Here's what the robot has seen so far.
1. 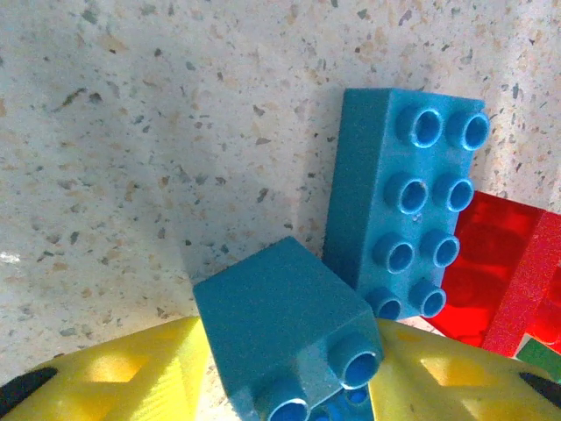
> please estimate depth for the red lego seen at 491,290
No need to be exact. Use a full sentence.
The camera sees the red lego seen at 491,290 at a depth of 10cm.
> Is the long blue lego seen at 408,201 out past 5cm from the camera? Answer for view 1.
yes
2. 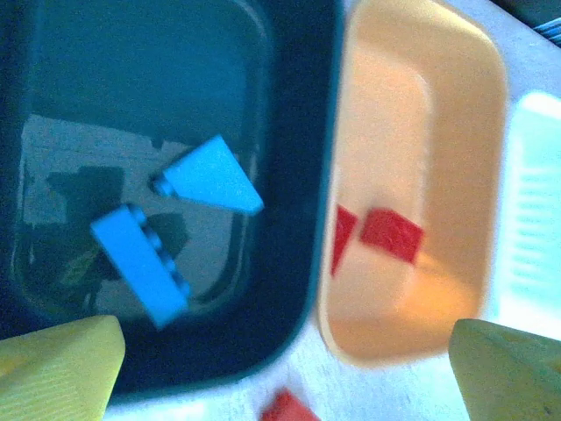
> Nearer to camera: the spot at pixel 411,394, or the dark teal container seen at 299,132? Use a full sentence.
Measured from the camera, the closer of the spot at pixel 411,394 and the dark teal container seen at 299,132 is the dark teal container seen at 299,132.
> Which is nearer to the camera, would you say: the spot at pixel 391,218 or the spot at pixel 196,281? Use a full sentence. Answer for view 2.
Of the spot at pixel 391,218 and the spot at pixel 196,281, the lower depth value goes to the spot at pixel 196,281.
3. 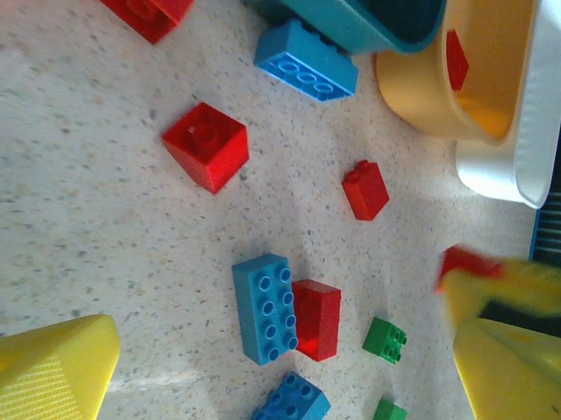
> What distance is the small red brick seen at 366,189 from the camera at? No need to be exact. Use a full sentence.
From the viewpoint of this photo, the small red brick seen at 366,189 is 27cm away.
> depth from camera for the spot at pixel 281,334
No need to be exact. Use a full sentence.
Relative to the camera, the spot at pixel 281,334 sits at a depth of 22cm.
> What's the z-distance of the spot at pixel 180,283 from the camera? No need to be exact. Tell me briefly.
The depth of the spot at pixel 180,283 is 19cm.
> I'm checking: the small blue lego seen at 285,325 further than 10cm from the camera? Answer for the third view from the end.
no
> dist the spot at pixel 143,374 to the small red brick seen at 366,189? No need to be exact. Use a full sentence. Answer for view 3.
Measured point to point, the spot at pixel 143,374 and the small red brick seen at 366,189 are 20cm apart.
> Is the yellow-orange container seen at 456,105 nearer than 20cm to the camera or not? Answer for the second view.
no
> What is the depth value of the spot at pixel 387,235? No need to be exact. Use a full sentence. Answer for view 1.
Measured from the camera, the spot at pixel 387,235 is 9cm away.
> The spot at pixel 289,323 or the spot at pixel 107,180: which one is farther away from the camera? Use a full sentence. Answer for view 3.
Of the spot at pixel 289,323 and the spot at pixel 107,180, the camera is farther from the spot at pixel 289,323.
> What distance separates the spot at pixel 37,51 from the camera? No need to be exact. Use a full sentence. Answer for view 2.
From where the picture was taken, the spot at pixel 37,51 is about 17cm away.
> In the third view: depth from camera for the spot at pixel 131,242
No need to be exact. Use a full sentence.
Relative to the camera, the spot at pixel 131,242 sits at a depth of 18cm.
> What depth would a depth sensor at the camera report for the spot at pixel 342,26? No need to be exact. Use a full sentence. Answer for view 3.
Along the camera's viewing axis, the spot at pixel 342,26 is 19cm out.
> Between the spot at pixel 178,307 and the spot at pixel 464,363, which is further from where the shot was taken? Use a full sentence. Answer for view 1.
Of the spot at pixel 464,363 and the spot at pixel 178,307, the one sitting further away is the spot at pixel 178,307.
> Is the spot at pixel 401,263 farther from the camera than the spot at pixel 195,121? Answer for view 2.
yes
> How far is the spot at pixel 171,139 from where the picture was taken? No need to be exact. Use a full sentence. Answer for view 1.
In camera coordinates, the spot at pixel 171,139 has a depth of 8cm.
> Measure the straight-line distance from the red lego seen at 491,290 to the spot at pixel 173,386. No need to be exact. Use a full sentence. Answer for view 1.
A string stretched from the red lego seen at 491,290 to the spot at pixel 173,386 would measure 9cm.
